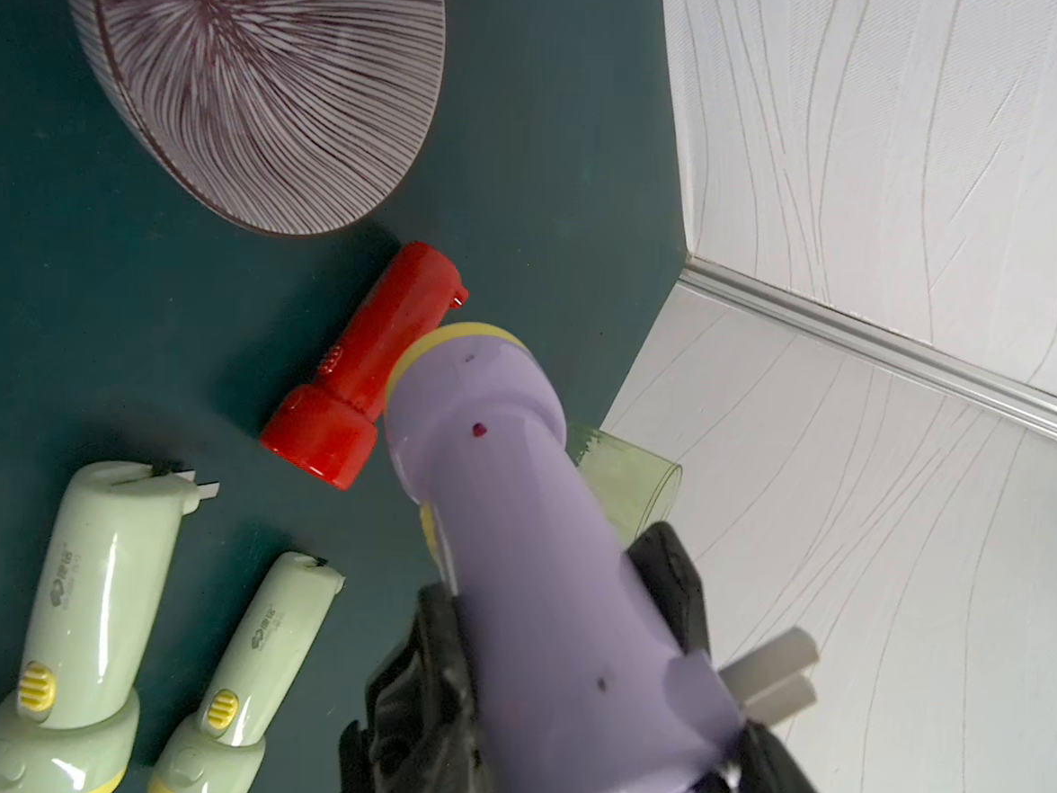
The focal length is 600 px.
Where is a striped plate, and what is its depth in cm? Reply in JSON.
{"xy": [260, 53], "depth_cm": 20.6}
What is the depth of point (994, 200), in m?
0.49
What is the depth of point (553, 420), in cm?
14.9
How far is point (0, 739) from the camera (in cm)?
21.2
